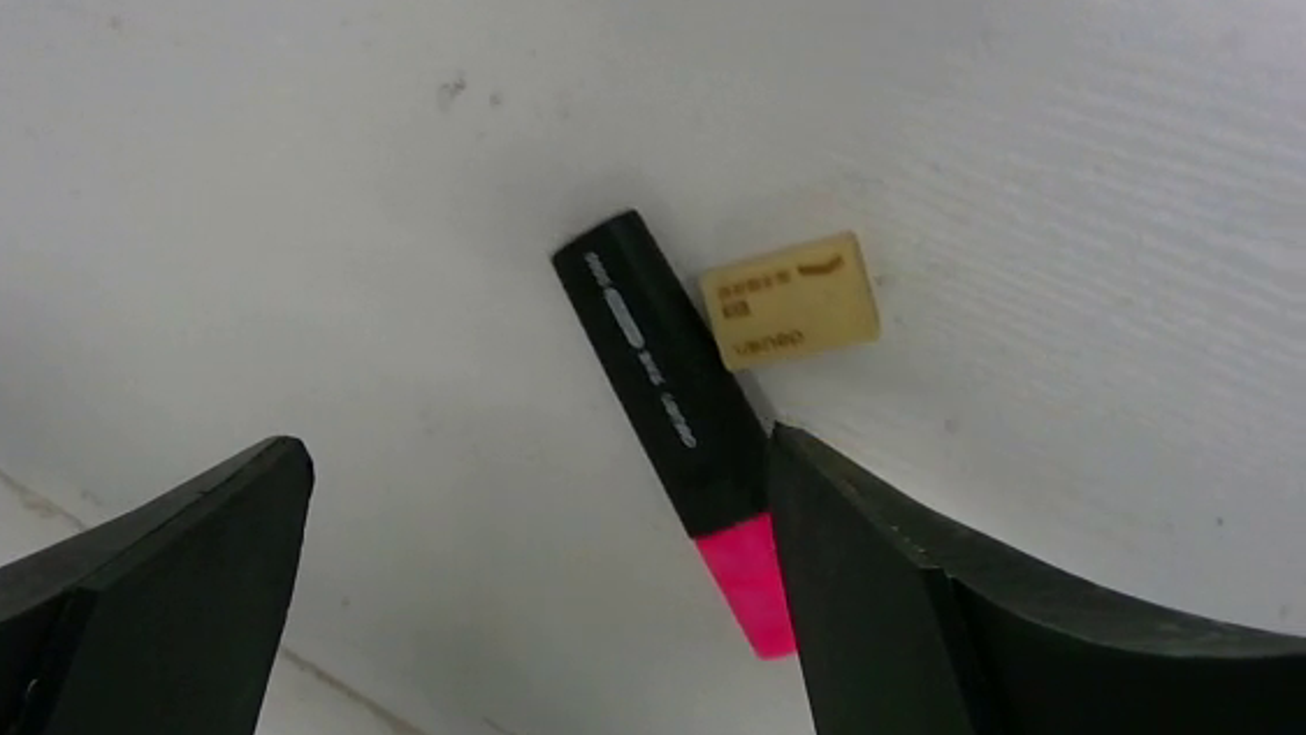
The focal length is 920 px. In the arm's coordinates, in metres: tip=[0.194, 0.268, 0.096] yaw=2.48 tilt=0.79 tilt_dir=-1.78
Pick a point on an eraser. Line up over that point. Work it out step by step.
Eraser: at (799, 302)
Where the gripper would land: (654, 373)
Gap right in the image: about 0.031 m
Gap up in the image: about 0.018 m
Image right, in the arm's axes = (cos(yaw), sin(yaw)) = (cos(2.48), sin(2.48)) = (-0.789, 0.614)
Image up, in the arm's axes = (-sin(yaw), cos(yaw)) = (-0.614, -0.789)
Move = gap right * image right + gap up * image up = 0.031 * (-0.789, 0.614) + 0.018 * (-0.614, -0.789) = (-0.036, 0.005) m
Target = tip + move = (0.194, 0.268) + (-0.036, 0.005) = (0.158, 0.273) m
Length of the move = sqrt((-0.036)^2 + 0.005^2) = 0.036 m
Lined up before moving (within 0.02 m)? 0.036 >= 0.02, so no
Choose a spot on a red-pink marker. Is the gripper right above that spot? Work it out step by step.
Red-pink marker: at (699, 432)
Where the gripper would land: (654, 373)
Gap right in the image: about 0.010 m
Gap up in the image: about -0.013 m
Image right, in the arm's axes = (cos(yaw), sin(yaw)) = (cos(2.48), sin(2.48)) = (-0.789, 0.614)
Image up, in the arm's axes = (-sin(yaw), cos(yaw)) = (-0.614, -0.789)
Move = gap right * image right + gap up * image up = 0.010 * (-0.789, 0.614) + (-0.013) * (-0.614, -0.789) = (0.000, 0.016) m
Target = tip + move = (0.194, 0.268) + (0.000, 0.016) = (0.194, 0.284) m
Length of the move = sqrt(0.000^2 + 0.016^2) = 0.016 m
Lined up (within 0.02 m)? 0.016 < 0.02, so yes
